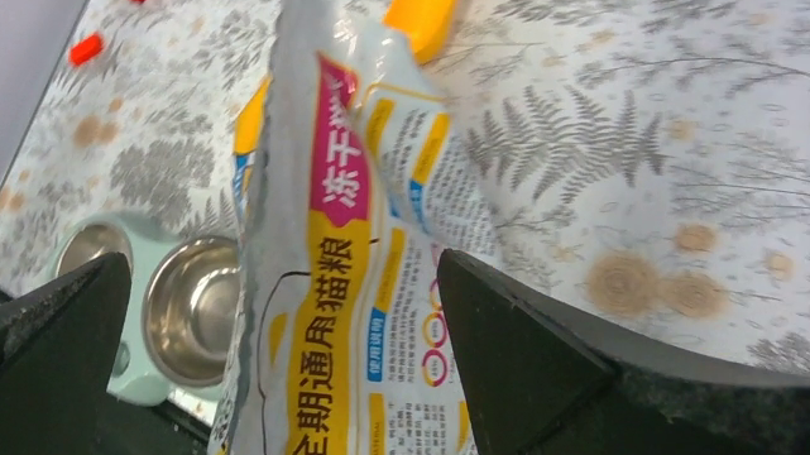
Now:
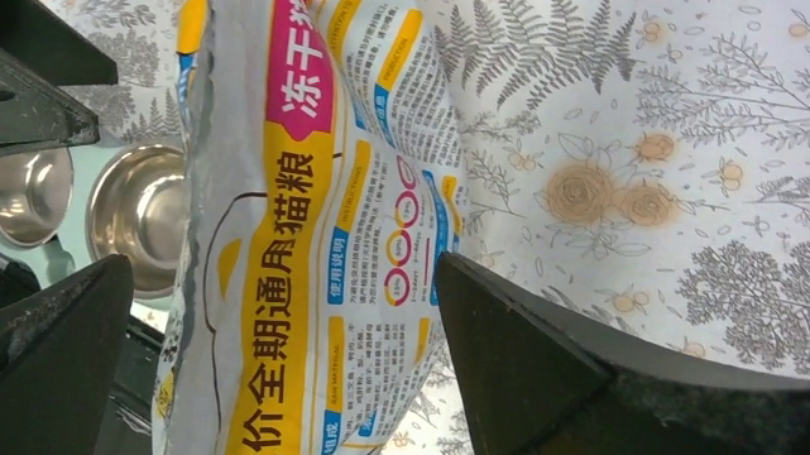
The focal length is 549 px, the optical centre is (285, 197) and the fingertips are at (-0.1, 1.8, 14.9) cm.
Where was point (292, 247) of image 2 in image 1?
[333, 324]
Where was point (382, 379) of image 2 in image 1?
out of view
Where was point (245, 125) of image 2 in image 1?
[293, 211]
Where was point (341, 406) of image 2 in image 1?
out of view
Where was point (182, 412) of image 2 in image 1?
out of view
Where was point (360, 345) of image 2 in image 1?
[401, 423]
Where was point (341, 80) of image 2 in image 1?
[378, 175]
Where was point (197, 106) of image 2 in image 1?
[254, 195]
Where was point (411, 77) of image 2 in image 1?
[442, 173]
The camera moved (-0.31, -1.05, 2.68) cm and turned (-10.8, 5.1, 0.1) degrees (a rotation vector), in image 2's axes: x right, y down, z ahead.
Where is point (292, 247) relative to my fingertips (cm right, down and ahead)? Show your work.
Same point in image 1: (333, 324)
Lens distortion: small
Corrected for the turn = (333, 324) rotated by (10.8, -5.1, -0.1) degrees = (283, 218)
Shift in y = 218 - 247 = -29 px
Pixels from centre = 218 - 197 = 21 px
Depth = (focal length · move down - pixels from centre · move ahead) / shift = (549 · (-1.05) - 21 · 2.68) / (-29) = (-576.45 - 56.28) / (-29) = -632.73 / (-29) = 21.8 cm
Right of the camera = (x - centre x) · depth / focal length = (292 - 285) · 21.8 / 549 = 0.3 cm
Down from the camera = (y - centre y) · depth / focal length = (247 - 197) · 21.8 / 549 = 2.0 cm
From the fingertips = (right, down, depth) - fingertips = (0.3, 2.0, 21.8) - (-0.1, 1.8, 14.9) = (0.4, 0.2, 6.9) cm
Between the fingers? no
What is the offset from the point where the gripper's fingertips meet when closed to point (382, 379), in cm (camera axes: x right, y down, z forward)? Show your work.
Same point in image 1: out of view, so can't triangulate
Depth ≈ 25.1 cm
Right of the camera = (x - centre x) · depth / focal length = (382 - 285) · 25.1 / 549 = 4.4 cm
Down from the camera = (y - centre y) · depth / focal length = (379 - 197) · 25.1 / 549 = 8.3 cm
From the fingertips = (right, down, depth) - fingertips = (4.4, 8.3, 25.1) - (-0.1, 1.8, 14.9) = (4.5, 6.5, 10.2) cm
Between the fingers? no
